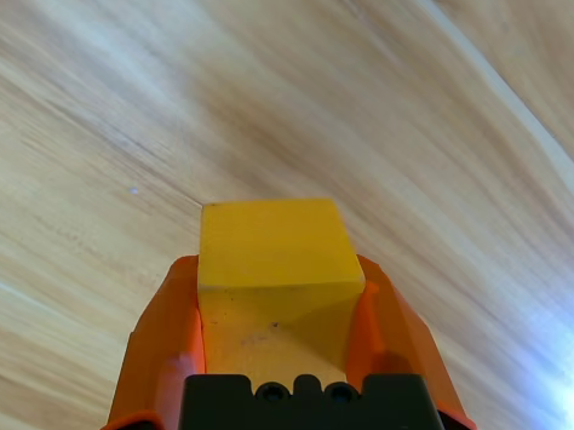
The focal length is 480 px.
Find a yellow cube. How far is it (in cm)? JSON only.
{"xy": [281, 274], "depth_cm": 12.1}
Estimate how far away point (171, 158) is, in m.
0.203
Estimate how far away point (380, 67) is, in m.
0.188
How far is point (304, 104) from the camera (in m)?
0.194
